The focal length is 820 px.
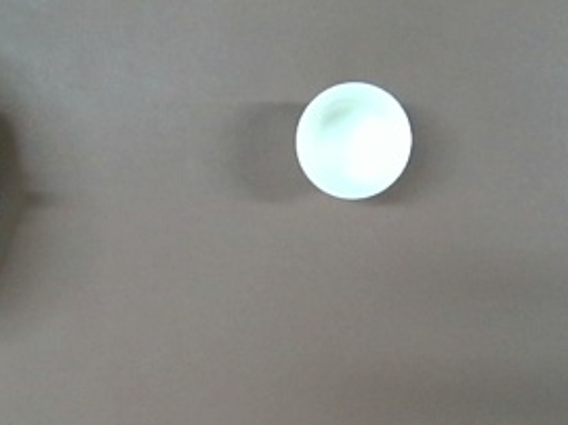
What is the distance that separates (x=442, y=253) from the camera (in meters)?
0.64

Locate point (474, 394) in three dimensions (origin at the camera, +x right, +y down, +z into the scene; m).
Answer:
(0.153, 0.147, 0.651)

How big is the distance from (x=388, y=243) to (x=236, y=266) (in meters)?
0.12

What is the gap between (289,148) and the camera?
0.64 m

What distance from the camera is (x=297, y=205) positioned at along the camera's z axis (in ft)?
2.11

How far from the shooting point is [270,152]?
0.64 m

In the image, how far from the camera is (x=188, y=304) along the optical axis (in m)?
0.65

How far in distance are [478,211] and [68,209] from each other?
0.32 m

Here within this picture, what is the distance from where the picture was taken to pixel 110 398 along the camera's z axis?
25.69 inches

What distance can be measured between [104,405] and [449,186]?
1.073 feet

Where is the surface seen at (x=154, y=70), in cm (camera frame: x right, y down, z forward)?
(-10.0, -10.8, 63.5)

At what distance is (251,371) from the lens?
65.1 centimetres

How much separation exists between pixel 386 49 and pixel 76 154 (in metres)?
0.25

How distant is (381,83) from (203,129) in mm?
141

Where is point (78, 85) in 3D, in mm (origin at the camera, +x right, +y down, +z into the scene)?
(-159, -97, 636)

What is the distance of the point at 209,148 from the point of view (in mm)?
639

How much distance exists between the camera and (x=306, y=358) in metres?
0.65

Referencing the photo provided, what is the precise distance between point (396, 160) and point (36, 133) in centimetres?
28.2
